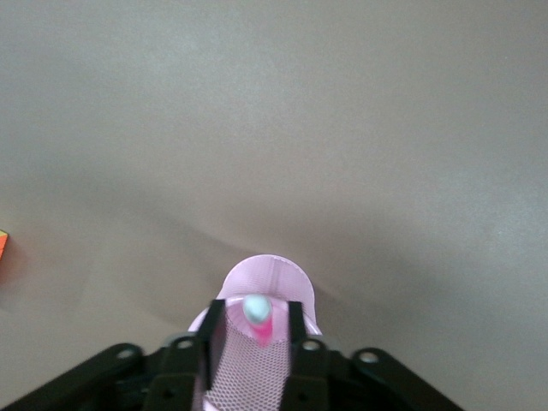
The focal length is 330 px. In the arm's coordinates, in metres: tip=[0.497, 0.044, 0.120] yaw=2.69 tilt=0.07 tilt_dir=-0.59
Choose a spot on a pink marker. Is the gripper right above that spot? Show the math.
Pink marker: at (258, 306)
Where the gripper would land: (263, 310)
Gap right in the image ~ -0.004 m
Gap up in the image ~ 0.003 m
Image right, in the arm's axes = (cos(yaw), sin(yaw)) = (cos(2.69), sin(2.69)) = (-0.900, 0.436)
Image up, in the arm's axes = (-sin(yaw), cos(yaw)) = (-0.436, -0.900)
Move = gap right * image right + gap up * image up = -0.004 * (-0.900, 0.436) + 0.003 * (-0.436, -0.900) = (0.002, -0.004) m
New position = tip + move = (0.497, 0.044) + (0.002, -0.004) = (0.499, 0.040) m
Distance to move = sqrt(0.002**2 + (-0.004)**2) = 0.004 m
Lined up (within 0.02 m)? 0.004 < 0.02, so yes
